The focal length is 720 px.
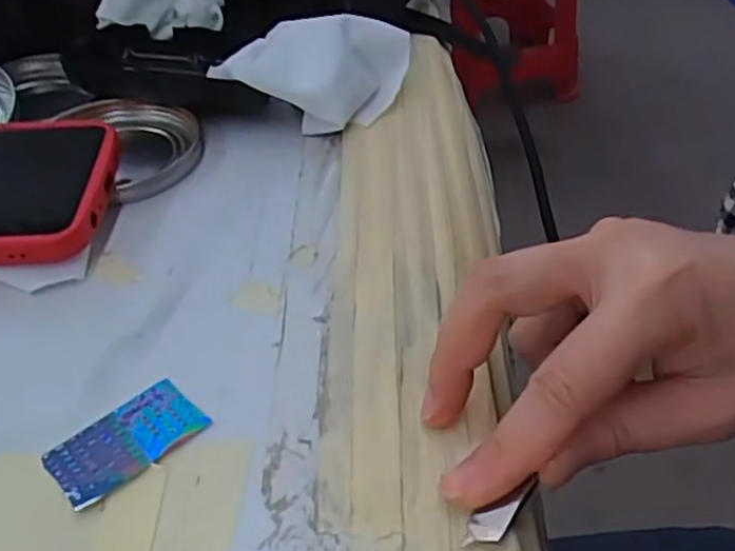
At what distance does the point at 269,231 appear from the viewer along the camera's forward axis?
30.6 centimetres

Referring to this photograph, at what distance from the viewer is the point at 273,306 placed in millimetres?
273

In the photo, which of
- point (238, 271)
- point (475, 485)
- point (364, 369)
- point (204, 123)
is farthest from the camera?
point (204, 123)

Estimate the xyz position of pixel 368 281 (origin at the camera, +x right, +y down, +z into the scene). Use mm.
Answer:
(1, 2, 270)

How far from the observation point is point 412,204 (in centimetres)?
30.2

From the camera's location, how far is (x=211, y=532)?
0.674 feet

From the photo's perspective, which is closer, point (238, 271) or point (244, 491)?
point (244, 491)

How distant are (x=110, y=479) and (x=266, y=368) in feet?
0.20

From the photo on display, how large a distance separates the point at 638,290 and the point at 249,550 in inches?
5.07

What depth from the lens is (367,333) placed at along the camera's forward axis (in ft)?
0.83

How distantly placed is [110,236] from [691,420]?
235 millimetres

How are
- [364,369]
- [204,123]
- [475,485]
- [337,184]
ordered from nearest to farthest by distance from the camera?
[475,485] → [364,369] → [337,184] → [204,123]

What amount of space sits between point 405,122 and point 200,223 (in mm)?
110

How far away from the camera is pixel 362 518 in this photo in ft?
0.67

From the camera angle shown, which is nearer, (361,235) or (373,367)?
(373,367)

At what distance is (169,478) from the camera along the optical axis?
218 mm

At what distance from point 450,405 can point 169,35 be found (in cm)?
27.8

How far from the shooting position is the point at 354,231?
0.29m

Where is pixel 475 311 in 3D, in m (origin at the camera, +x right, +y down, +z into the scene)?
(0.032, 0.011, 0.210)

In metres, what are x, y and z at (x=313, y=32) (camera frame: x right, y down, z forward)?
(-0.026, -0.121, 0.358)

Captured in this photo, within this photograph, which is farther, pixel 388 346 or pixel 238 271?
pixel 238 271

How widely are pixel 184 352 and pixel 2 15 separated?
0.29 meters

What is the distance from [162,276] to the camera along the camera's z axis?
28.6cm
